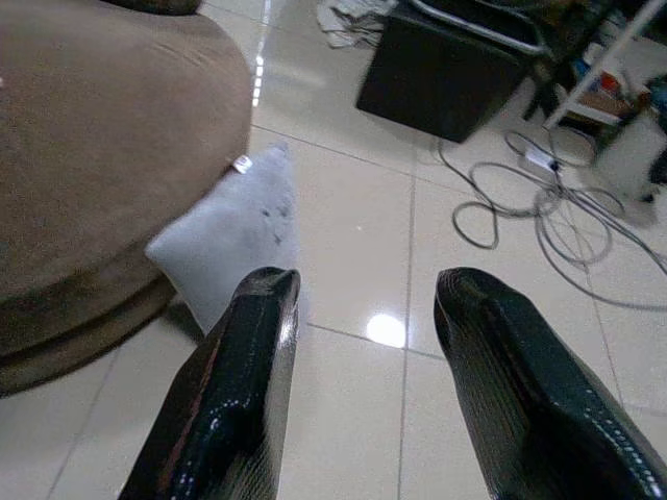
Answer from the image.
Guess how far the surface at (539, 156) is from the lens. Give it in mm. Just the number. 1331
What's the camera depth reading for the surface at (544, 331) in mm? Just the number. 68
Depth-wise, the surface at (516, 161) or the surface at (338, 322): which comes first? surface at (338, 322)
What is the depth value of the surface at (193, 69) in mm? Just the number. 657
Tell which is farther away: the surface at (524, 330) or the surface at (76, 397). surface at (76, 397)
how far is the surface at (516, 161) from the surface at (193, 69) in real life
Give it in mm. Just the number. 1048
